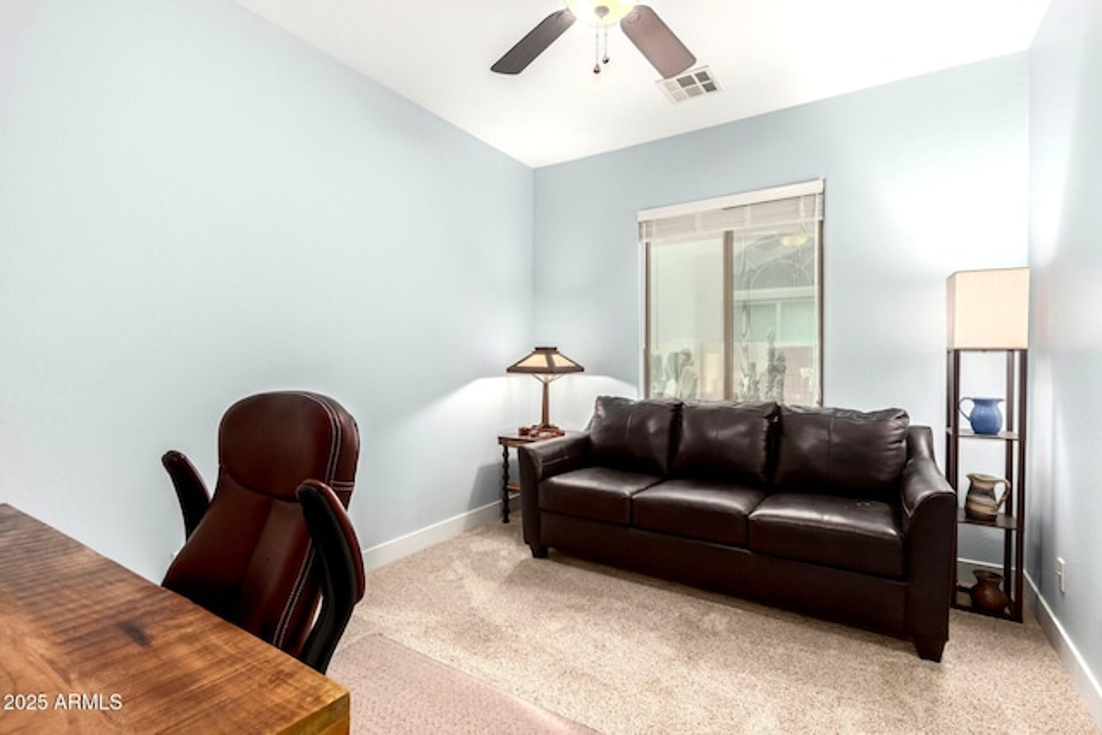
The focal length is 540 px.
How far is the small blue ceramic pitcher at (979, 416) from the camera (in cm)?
255.9
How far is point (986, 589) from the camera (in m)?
2.49
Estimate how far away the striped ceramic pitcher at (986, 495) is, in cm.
252.7
